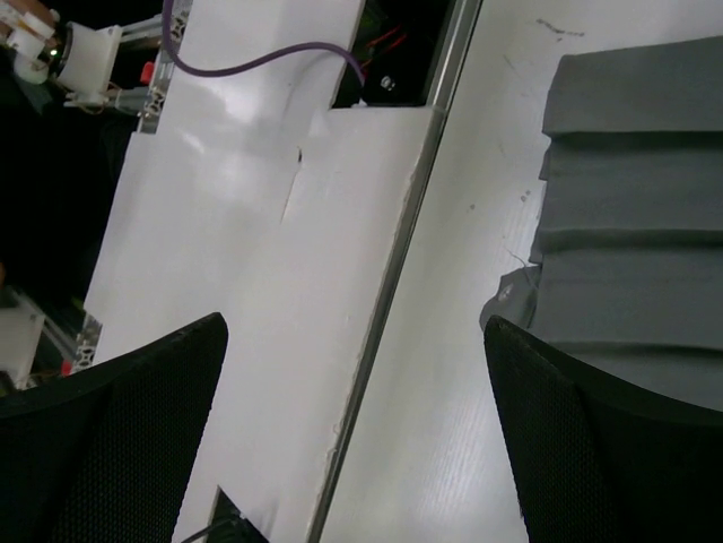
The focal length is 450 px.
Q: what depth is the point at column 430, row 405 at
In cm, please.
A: 33.3 centimeters
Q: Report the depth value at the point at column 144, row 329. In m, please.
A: 0.614 meters
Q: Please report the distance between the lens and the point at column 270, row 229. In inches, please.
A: 18.7 inches
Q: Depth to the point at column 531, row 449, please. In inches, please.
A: 4.1 inches
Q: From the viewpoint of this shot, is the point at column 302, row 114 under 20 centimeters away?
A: Nope
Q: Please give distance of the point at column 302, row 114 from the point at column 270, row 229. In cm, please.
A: 12.7 centimeters
